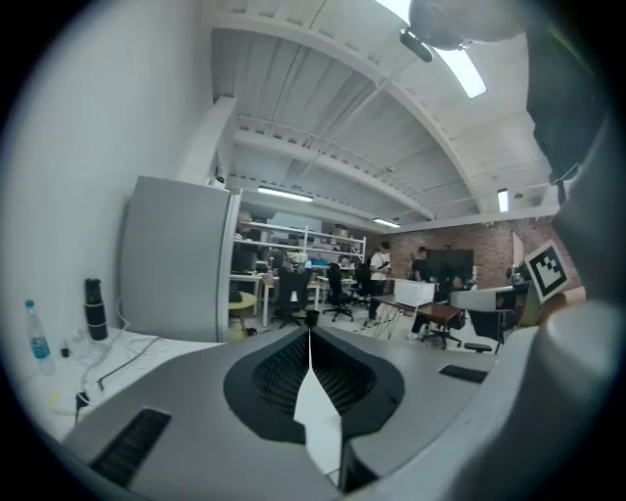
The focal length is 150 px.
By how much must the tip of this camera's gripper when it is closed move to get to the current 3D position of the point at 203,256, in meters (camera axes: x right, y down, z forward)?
(-0.507, -0.030, 0.481)

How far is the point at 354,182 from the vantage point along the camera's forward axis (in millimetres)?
2934

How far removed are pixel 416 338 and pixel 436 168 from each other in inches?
114.30

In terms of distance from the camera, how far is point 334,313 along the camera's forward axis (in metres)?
2.98

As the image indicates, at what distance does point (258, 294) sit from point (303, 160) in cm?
256.7

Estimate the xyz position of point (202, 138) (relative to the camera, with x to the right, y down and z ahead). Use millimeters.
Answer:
(-1034, -1072, 998)

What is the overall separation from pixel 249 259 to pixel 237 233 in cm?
79.9

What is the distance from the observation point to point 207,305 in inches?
23.36

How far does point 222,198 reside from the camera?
63.5 cm

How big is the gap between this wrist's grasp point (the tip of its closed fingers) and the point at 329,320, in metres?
2.82

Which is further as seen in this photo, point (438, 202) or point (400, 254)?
point (400, 254)

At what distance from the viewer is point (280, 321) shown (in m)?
2.39

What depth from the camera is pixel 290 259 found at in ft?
6.51

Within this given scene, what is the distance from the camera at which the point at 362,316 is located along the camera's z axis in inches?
114.72

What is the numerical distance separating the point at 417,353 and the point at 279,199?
4.03 meters

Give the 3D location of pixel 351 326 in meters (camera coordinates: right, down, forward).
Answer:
(0.700, 1.337, 2.435)

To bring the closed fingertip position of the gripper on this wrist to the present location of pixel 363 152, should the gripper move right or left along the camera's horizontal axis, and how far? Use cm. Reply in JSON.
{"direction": "right", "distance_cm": 78.5}

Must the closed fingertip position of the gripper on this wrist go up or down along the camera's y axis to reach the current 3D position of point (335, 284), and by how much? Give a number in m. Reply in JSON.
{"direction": "down", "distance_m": 0.557}

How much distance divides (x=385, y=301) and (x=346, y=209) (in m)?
3.13

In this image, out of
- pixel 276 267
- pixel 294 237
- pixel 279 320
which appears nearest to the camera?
pixel 279 320

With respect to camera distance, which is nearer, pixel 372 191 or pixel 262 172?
pixel 262 172

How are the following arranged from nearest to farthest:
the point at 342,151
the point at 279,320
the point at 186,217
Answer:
the point at 186,217 → the point at 342,151 → the point at 279,320

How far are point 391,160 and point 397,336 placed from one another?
2934 millimetres

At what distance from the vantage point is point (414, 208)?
10.939 feet

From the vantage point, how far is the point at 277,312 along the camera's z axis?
8.622 feet

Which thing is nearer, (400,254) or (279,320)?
(279,320)

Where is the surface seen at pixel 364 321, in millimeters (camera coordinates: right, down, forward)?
(1019, 1373, 2662)
